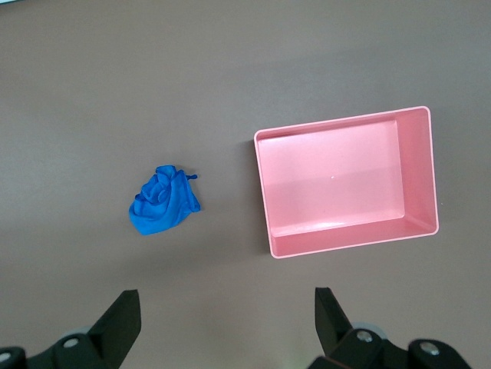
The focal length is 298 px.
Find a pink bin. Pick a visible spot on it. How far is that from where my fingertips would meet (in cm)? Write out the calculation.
Where the fingertips would meet: pixel (227, 293), depth ≈ 16.4 cm
Pink bin: pixel (418, 173), depth ≈ 57.9 cm
Forward = object depth - fingertip depth = 57.9 - 16.4 = 41.5 cm
Right of the fingertips ≈ 34.7 cm
Down from the fingertips ≈ -8.4 cm
Total distance = √(forward² + right² + down²) = √(41.5² + 34.7² + (-8.4)²) = 54.7 cm
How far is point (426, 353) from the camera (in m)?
0.09
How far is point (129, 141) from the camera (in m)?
0.62
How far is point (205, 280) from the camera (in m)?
0.66
